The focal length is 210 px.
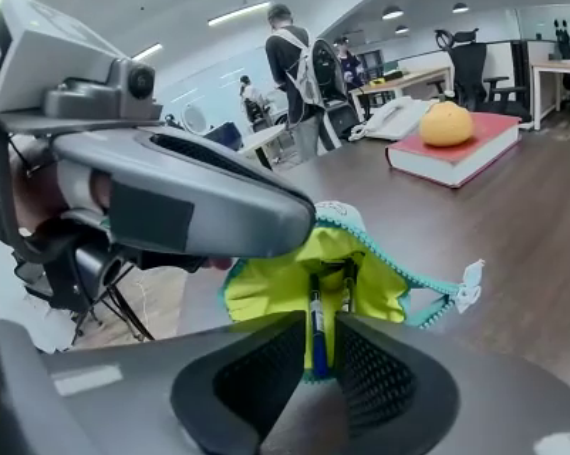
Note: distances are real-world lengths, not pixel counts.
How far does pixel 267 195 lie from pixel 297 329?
0.223 feet

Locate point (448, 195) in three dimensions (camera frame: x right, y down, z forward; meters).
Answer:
(0.252, -0.047, 0.270)

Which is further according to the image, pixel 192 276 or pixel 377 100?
pixel 377 100

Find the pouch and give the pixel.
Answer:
(269, 280)

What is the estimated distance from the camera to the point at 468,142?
0.882 ft

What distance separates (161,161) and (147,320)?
6.874 ft

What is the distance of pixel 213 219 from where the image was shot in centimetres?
7.4

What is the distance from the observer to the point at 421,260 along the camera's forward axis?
21.4 centimetres

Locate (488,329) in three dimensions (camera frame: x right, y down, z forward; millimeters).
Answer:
(168, 93, 125)

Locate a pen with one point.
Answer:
(314, 353)

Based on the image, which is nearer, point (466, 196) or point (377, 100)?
point (466, 196)

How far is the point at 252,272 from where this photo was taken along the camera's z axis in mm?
116

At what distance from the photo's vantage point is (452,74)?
5.473 feet

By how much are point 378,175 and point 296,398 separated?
0.405 m

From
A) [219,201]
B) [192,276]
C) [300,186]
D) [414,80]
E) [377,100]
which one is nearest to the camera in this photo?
[219,201]

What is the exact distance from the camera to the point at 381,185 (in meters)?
0.375

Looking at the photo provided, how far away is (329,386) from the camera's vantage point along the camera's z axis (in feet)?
0.531

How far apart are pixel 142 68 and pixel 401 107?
71.1 cm

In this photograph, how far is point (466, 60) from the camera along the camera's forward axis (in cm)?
123.3
